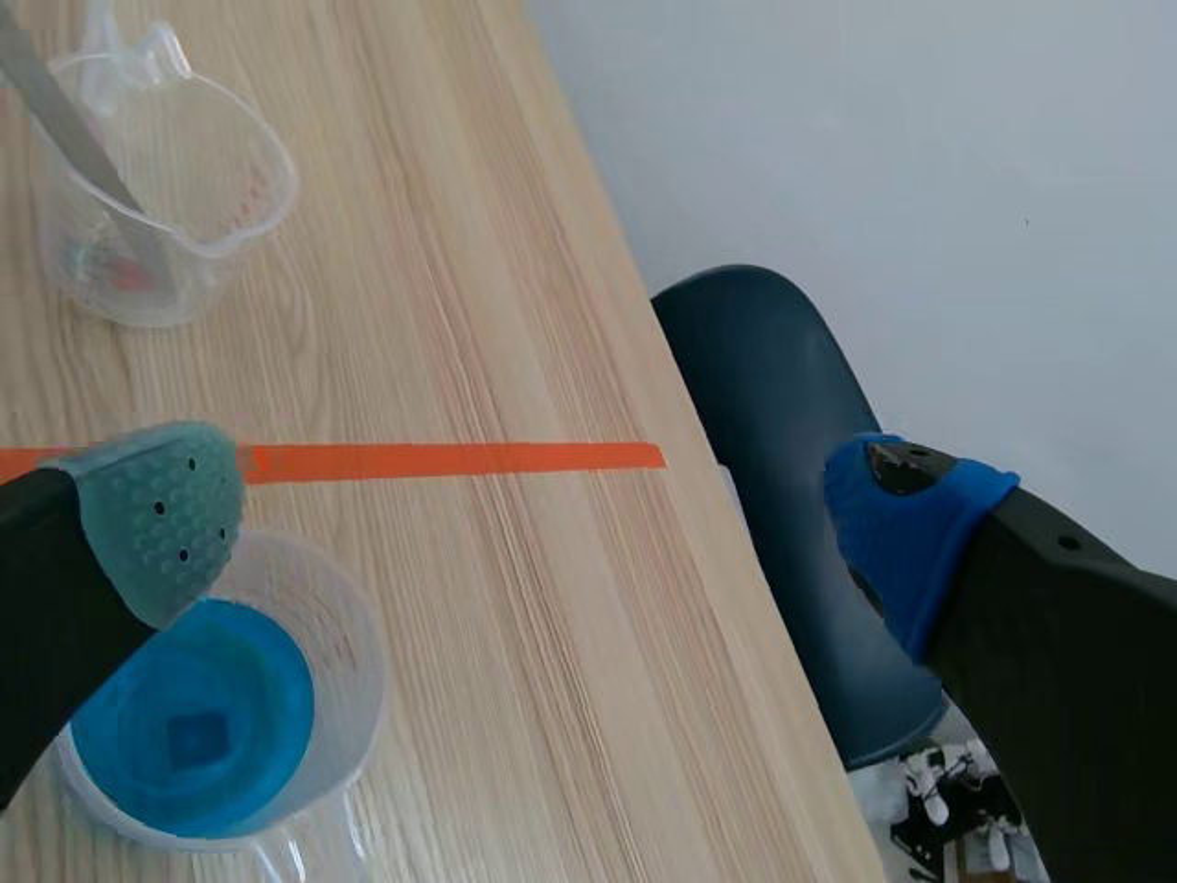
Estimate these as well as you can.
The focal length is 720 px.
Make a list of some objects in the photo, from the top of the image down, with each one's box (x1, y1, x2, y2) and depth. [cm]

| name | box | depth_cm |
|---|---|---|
| metal spatula | [0, 0, 169, 289] | 25.3 |
| clear plastic measuring cup | [35, 18, 298, 327] | 34.0 |
| dark blue chair | [653, 267, 943, 769] | 63.6 |
| orange tape strip | [0, 443, 666, 486] | 34.1 |
| clear plastic measuring cup | [57, 530, 386, 883] | 28.5 |
| blue liquid | [72, 600, 314, 839] | 26.7 |

